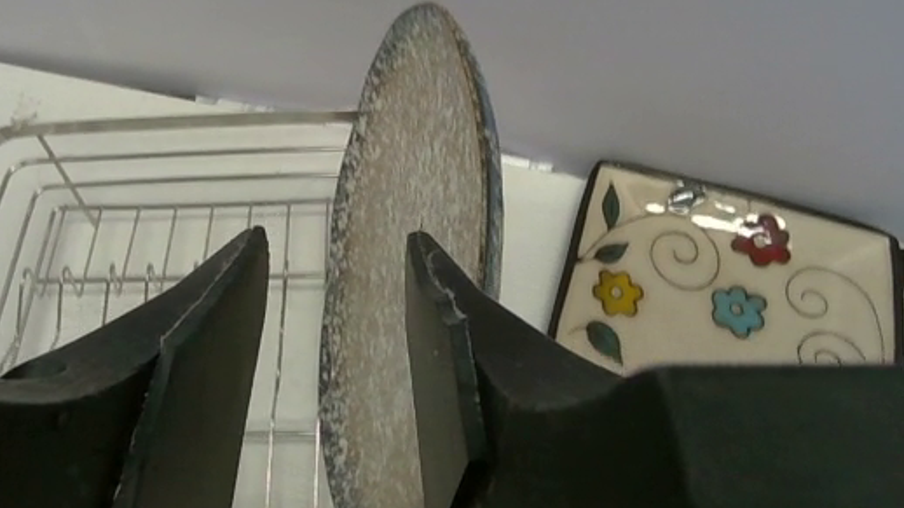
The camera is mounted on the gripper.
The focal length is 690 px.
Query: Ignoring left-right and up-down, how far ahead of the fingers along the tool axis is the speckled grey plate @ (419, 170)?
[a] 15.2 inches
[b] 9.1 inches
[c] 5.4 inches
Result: c
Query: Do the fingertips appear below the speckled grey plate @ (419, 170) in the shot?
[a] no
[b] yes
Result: b
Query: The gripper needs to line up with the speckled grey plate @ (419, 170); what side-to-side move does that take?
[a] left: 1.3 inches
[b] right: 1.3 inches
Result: b
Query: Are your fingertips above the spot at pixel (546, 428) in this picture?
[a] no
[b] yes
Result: b
